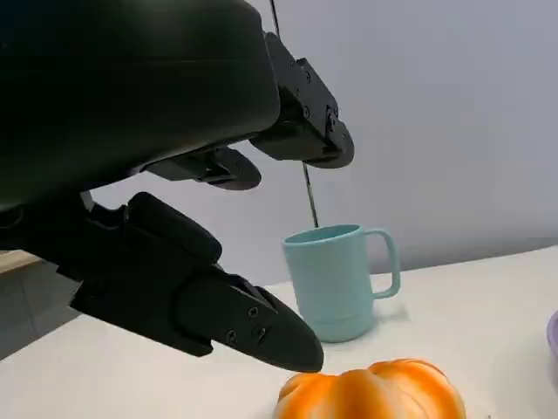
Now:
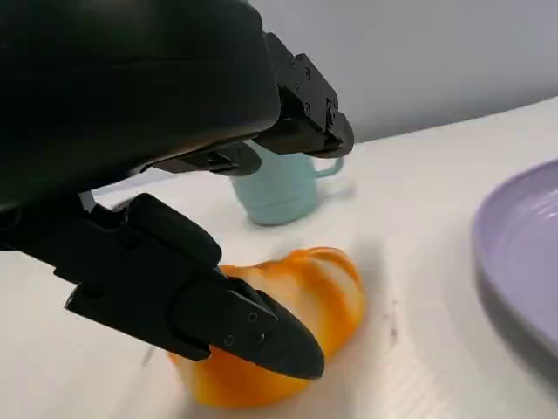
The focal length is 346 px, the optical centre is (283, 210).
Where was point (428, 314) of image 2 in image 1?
out of view
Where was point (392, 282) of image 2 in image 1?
[477, 396]
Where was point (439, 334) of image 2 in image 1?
out of view
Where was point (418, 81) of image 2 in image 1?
[445, 221]
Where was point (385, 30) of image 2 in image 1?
[416, 180]
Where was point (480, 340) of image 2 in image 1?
out of view
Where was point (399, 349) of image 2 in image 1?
out of view
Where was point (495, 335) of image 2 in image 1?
out of view
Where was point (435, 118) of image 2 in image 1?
[462, 253]
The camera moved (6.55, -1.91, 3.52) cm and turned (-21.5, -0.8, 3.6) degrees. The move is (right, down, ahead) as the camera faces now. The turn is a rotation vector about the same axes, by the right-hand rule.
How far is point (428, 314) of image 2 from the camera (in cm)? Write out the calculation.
Match in image 1: out of view, so can't triangulate
Depth ~ 17.7 cm
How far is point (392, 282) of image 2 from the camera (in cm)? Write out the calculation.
Match in image 1: (477, 396)
Lens distortion: small
With the camera's turn undone = (477, 396) rotated by (21.5, 0.8, -3.6) degrees = (468, 241)
Parallax in x = 468 - 392 = 76 px
Pixels from centre = 468 - 283 = 185 px
Depth = (focal length * move right - pixels from centre * move ahead) / parallax = (346 * 6.55 - 185 * 3.52) / 76 = (2266.3 - 651.2) / 76 = 1615.1 / 76 = 21.3 cm
